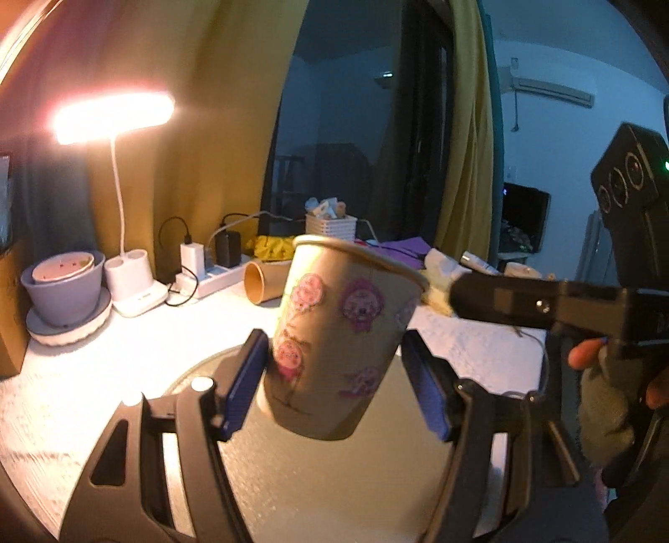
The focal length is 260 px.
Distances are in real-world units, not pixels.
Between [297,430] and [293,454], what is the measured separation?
0.359ft

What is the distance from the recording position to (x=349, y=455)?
0.172 meters

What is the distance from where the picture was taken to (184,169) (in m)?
0.381

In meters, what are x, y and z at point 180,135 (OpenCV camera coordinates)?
(-0.265, -0.235, 0.343)

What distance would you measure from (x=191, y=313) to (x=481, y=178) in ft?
4.109

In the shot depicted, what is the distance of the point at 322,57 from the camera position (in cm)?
69.4

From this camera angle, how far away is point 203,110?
34.8 cm

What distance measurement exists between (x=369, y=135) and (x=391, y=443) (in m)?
1.110

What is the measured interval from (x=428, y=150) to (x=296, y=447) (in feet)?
4.121

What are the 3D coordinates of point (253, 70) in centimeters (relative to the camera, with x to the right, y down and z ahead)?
(-14.8, -37.6, 35.6)

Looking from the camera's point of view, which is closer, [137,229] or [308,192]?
[137,229]

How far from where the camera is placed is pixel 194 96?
1.070ft

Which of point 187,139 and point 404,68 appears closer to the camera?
point 187,139

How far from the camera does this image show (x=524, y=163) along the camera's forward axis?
1476 mm

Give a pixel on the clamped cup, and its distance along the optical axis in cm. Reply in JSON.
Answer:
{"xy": [339, 334], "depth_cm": 9.3}

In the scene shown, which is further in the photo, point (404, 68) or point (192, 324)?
point (404, 68)

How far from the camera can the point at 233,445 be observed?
16.5 centimetres

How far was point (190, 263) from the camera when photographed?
1.312 ft
